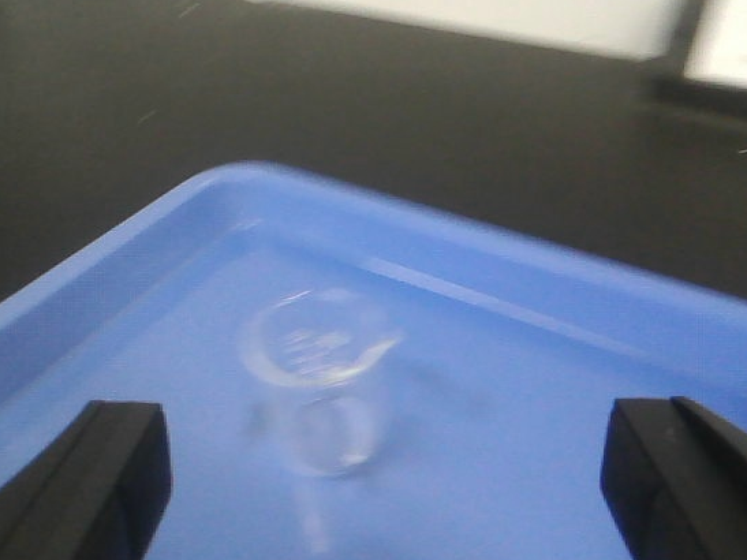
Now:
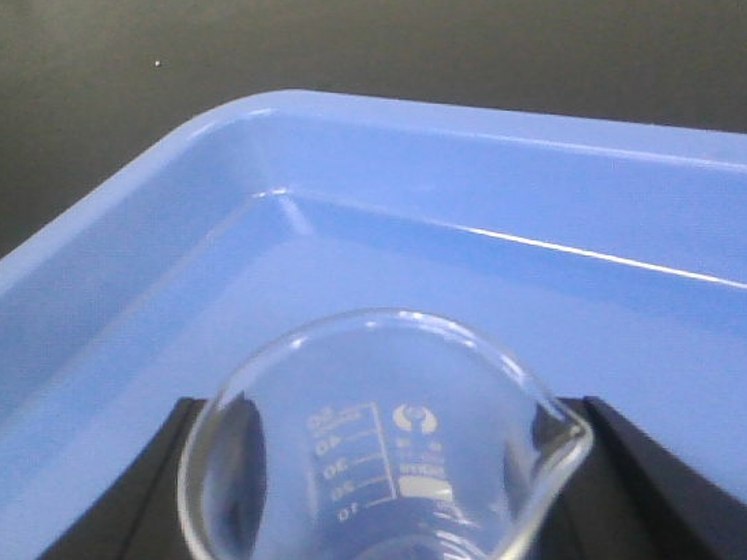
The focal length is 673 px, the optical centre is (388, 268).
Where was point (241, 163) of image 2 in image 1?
[224, 208]
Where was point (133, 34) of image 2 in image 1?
[114, 92]
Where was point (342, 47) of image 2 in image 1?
[282, 129]
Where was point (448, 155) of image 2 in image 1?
[352, 218]
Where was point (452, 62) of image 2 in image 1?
[358, 152]
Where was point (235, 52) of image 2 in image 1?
[202, 121]
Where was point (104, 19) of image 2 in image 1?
[86, 74]
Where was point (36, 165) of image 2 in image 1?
[54, 190]
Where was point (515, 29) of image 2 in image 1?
[401, 134]
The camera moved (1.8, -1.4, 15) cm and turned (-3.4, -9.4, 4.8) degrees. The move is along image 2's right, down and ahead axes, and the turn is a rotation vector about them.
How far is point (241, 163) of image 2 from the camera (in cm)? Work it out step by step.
Match in image 1: (224, 208)
Lens distortion: small
With the camera's turn undone = (224, 208) rotated by (3.4, 9.4, -4.8) degrees = (331, 179)
Disparity in x = 331 - 241 = 90 px
Pixels from centre = 331 - 388 = -57 px
Depth = (focal length * move right - pixels from centre * move ahead) / disparity = (673 * 1.8 - (-57) * 15) / 90 = (1211.4 - (-855)) / 90 = 2066.4 / 90 = 23.0 cm
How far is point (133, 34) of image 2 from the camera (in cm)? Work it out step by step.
Match in image 1: (114, 92)
Lens distortion: small
With the camera's turn undone = (114, 92) rotated by (3.4, 9.4, -4.8) degrees = (218, 77)
Disparity in x = 218 - 133 = 85 px
Pixels from centre = 218 - 388 = -170 px
Depth = (focal length * move right - pixels from centre * move ahead) / disparity = (673 * 1.8 - (-170) * 15) / 85 = (1211.4 - (-2550)) / 85 = 3761.4 / 85 = 44.3 cm
